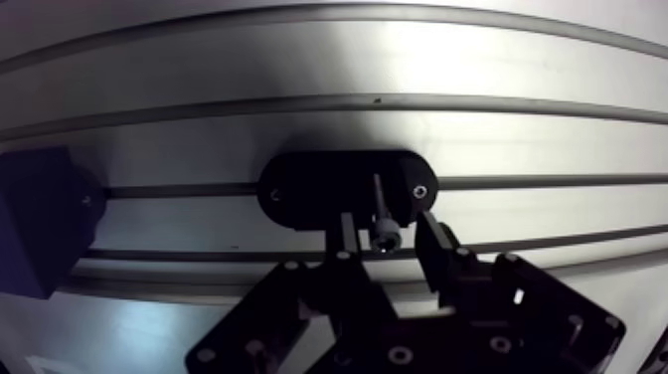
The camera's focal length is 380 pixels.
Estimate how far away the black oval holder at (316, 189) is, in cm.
21.9
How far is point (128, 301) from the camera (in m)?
0.255
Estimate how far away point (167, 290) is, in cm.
25.7
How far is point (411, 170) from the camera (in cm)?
21.0
